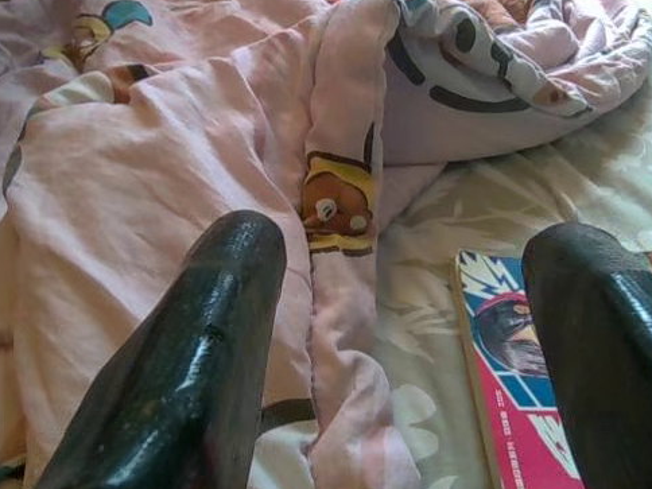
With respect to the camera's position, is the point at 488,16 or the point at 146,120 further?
the point at 488,16

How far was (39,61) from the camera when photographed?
1.604 ft

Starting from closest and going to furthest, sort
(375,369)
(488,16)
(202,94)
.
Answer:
(375,369)
(202,94)
(488,16)

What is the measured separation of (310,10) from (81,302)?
40.7cm

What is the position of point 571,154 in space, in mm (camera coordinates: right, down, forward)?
(193, -71, 408)

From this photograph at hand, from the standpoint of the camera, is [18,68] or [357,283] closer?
[357,283]

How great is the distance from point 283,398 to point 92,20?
1.417 feet

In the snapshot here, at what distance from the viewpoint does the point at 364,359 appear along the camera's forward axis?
0.260 meters

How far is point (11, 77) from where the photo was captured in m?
0.464

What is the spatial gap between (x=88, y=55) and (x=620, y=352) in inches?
20.21

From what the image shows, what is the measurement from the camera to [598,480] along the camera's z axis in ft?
0.243

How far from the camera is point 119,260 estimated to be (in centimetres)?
24.4

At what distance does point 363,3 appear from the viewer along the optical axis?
291mm

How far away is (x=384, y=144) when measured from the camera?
14.12 inches

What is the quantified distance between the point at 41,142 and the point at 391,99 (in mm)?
204

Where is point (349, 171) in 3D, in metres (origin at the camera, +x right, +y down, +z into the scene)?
(0.013, -0.041, 0.302)

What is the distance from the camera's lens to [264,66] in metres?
0.325

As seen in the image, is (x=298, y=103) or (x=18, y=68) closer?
(x=298, y=103)

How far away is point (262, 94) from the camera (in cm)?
31.7

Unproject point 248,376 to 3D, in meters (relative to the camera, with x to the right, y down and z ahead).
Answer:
(-0.011, 0.019, 0.079)

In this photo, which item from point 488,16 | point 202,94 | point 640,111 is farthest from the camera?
point 488,16

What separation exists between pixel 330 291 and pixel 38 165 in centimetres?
15.9

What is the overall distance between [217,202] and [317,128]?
7.5 centimetres
